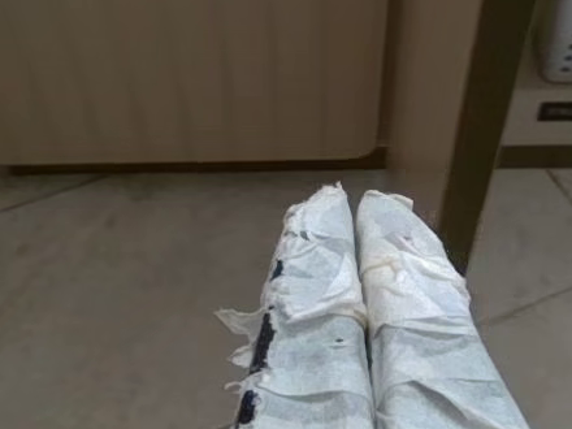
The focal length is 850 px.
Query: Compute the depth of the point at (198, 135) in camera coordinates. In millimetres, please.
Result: 869mm.
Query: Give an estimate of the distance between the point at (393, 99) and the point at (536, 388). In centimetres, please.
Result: ~30.3cm
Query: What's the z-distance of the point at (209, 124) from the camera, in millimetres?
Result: 855mm or so.
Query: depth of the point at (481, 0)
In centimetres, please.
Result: Estimated at 45.4cm.
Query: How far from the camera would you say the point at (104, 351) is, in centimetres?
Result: That's 82.2cm.
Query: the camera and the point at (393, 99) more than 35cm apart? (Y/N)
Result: Y
